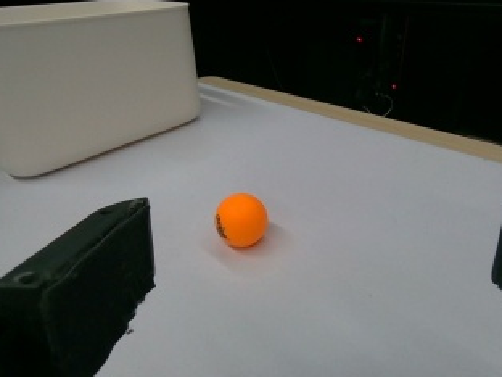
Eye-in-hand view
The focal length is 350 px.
Would the orange ball @ 240,221 make it through a 8 cm-wide passage?
=> yes
